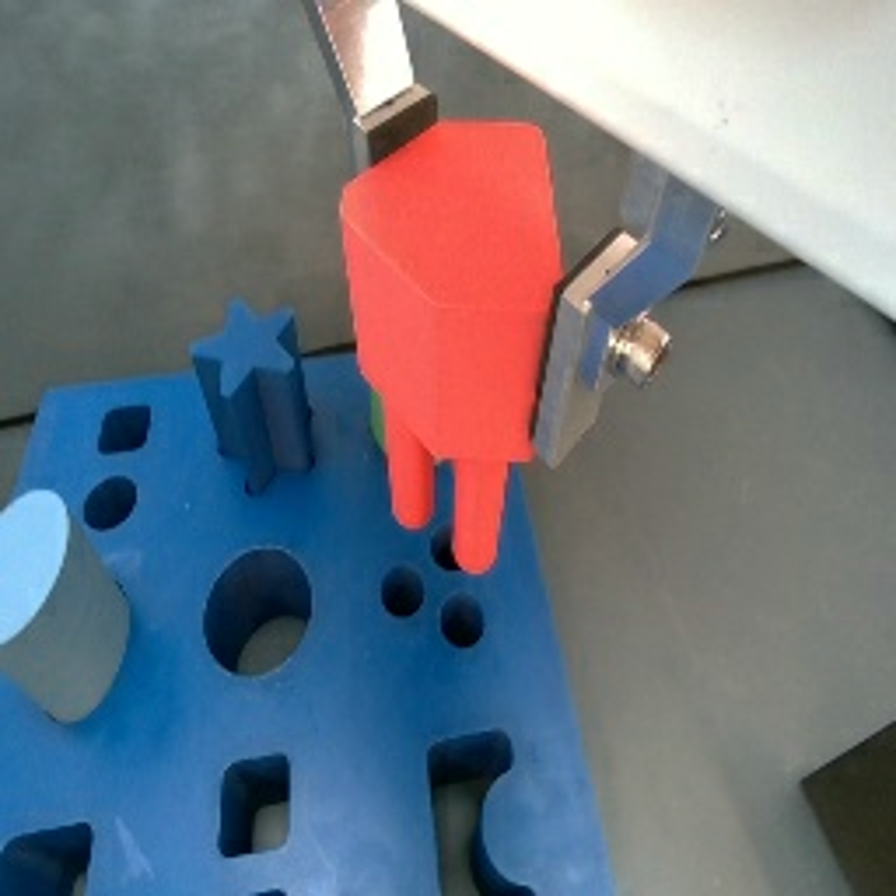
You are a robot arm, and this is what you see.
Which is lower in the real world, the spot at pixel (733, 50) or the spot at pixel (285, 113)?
spot at pixel (285, 113)
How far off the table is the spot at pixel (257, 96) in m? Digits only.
0.097
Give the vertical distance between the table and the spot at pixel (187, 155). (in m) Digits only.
0.080
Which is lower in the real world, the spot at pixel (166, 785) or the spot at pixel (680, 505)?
spot at pixel (680, 505)
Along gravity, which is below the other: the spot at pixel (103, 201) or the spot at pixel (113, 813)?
spot at pixel (113, 813)
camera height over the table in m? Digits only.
0.255
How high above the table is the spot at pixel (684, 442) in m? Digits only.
0.000
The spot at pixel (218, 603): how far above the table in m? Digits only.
0.041
